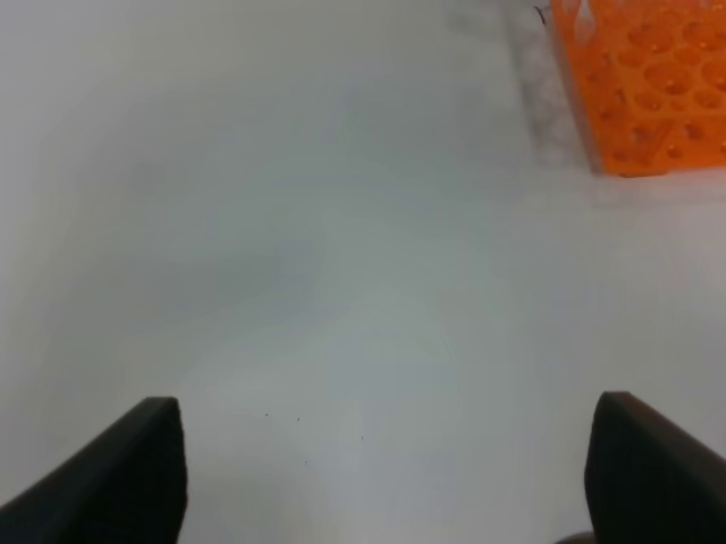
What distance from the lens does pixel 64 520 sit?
8.2 centimetres

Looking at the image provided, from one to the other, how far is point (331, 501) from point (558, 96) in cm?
31.4

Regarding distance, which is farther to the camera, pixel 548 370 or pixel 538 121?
pixel 538 121

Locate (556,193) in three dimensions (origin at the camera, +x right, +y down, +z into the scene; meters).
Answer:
(0.119, -0.053, 0.438)

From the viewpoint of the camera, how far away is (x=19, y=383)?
0.361 metres

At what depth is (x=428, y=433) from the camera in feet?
1.159

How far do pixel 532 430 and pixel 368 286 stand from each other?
0.120m

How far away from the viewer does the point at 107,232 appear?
0.411m

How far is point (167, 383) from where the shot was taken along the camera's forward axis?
36.3 cm

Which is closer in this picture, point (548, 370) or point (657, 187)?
point (548, 370)

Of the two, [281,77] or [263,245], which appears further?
[281,77]

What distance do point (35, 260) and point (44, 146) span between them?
8.7 cm

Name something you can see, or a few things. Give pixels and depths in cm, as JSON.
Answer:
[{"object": "rack", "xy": [647, 84], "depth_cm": 41.6}]

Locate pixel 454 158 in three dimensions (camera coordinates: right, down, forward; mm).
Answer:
(55, -78, 450)

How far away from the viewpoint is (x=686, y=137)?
422 mm

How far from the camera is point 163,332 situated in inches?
14.89

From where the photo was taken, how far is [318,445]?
0.348m

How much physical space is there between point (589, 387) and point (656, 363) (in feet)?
0.138
